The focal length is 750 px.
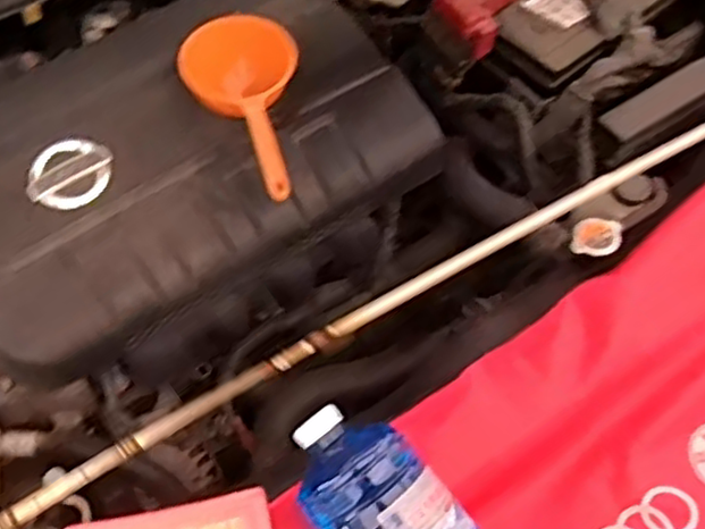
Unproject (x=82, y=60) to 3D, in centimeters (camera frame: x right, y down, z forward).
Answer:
(-27.9, -20.6, 77.7)

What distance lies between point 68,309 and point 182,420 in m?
0.389

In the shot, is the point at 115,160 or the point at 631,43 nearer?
the point at 115,160

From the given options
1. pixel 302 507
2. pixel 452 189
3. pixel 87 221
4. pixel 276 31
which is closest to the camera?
pixel 302 507

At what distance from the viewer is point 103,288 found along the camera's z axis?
0.667 meters

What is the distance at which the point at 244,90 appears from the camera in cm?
74.7

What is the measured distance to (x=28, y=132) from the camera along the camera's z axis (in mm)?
719

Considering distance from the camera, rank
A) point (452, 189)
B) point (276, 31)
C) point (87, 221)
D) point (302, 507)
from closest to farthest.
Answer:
point (302, 507)
point (87, 221)
point (276, 31)
point (452, 189)

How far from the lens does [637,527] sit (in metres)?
0.697

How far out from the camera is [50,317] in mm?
648

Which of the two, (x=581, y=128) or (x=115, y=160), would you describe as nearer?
(x=115, y=160)

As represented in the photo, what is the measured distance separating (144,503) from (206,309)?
223mm

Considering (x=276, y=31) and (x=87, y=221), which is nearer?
(x=87, y=221)

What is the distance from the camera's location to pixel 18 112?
2.387 feet

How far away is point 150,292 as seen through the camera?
677 millimetres

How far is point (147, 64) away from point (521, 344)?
469 mm

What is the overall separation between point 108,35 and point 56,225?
233 mm

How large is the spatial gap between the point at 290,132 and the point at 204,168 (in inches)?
3.79

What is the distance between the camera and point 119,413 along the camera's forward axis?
29.11 inches

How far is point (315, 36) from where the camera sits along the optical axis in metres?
0.825

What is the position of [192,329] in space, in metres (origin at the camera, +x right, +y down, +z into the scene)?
(-0.163, 0.066, 0.740)

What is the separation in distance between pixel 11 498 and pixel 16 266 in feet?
0.769

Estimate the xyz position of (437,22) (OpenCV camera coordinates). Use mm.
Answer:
(88, -261, 883)
